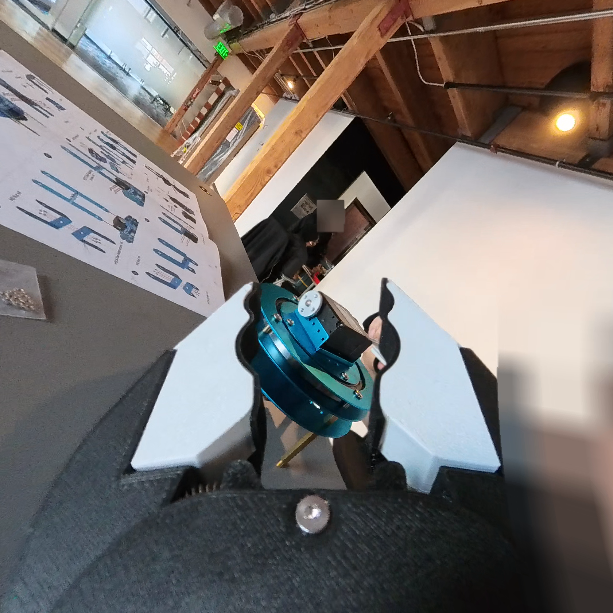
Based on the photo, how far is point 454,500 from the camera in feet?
0.175

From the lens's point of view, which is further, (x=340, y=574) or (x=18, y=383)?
(x=18, y=383)

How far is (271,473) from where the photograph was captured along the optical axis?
19.3 centimetres

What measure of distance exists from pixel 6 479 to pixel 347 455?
0.895ft

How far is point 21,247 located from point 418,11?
3026mm

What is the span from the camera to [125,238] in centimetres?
27.2

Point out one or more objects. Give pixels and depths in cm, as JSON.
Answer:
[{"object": "printed parts sheet", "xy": [85, 194], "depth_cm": 27.1}, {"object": "black servo", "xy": [341, 328], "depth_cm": 18.3}, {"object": "grey table", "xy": [66, 395], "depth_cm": 14.1}, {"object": "blue round two-plate assembly", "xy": [313, 387], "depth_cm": 16.2}]

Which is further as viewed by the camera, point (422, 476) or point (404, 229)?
point (404, 229)

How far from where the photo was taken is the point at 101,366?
165mm

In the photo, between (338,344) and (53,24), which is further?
(53,24)

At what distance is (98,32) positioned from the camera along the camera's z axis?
5.167 m

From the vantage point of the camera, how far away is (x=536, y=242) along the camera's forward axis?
2.074 meters

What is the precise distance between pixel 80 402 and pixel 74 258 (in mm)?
118

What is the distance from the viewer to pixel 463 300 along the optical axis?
2237 millimetres

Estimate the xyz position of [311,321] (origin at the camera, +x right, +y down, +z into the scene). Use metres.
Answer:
(0.005, 0.010, 0.196)

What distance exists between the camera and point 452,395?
0.074m

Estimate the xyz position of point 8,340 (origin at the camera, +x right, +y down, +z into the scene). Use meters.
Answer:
(-0.134, 0.016, 0.141)
